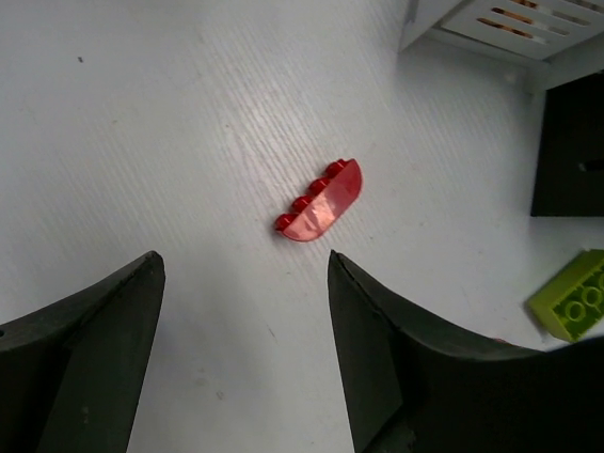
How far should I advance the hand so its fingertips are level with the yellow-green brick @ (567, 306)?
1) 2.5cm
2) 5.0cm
2)
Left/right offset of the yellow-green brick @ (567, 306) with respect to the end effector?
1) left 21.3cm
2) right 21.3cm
2)
